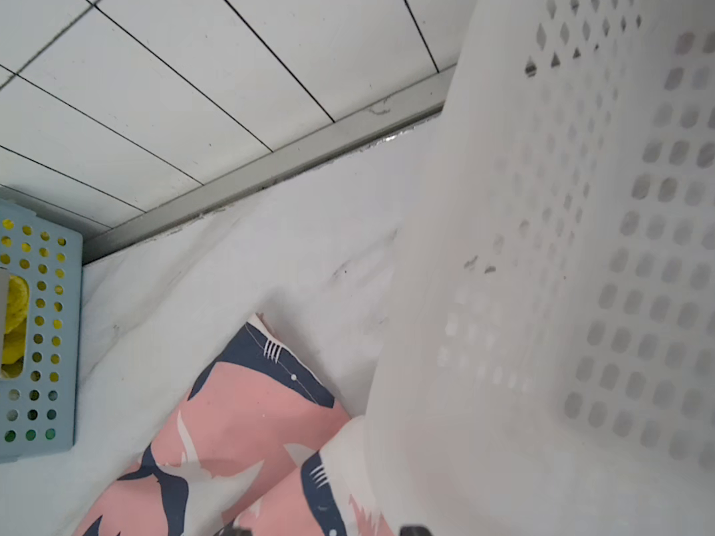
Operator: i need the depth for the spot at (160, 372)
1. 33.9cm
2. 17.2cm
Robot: 1. 33.9cm
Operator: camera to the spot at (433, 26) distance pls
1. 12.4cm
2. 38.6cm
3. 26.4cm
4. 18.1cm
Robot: 3. 26.4cm
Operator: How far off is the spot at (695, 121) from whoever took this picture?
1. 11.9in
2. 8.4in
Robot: 2. 8.4in
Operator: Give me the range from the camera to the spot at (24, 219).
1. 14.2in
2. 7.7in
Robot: 1. 14.2in
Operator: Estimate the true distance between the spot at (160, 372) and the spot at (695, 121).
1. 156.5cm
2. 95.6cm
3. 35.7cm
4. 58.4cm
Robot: 3. 35.7cm
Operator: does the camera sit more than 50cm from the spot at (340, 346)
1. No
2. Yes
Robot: 1. No
